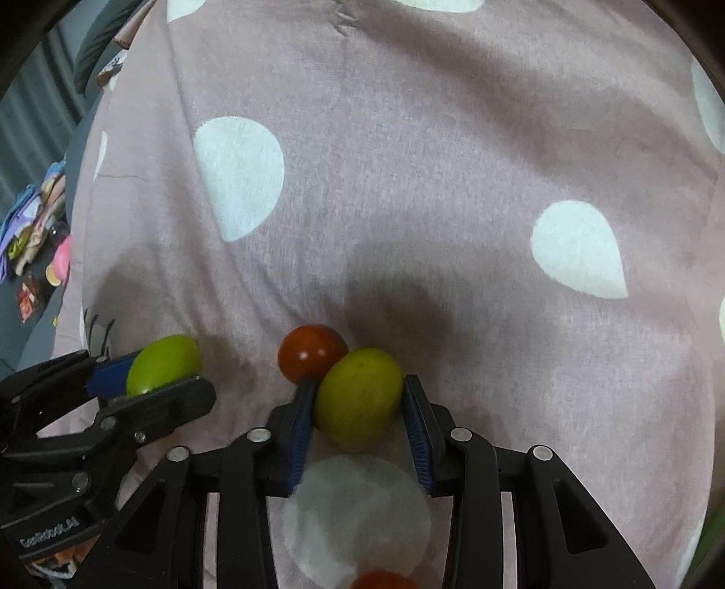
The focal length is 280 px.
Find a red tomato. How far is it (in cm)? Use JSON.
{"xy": [313, 354], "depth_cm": 12.2}
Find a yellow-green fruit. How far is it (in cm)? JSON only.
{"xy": [359, 399], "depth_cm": 9.9}
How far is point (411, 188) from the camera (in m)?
0.127
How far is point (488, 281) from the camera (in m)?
0.111
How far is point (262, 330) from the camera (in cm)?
15.0
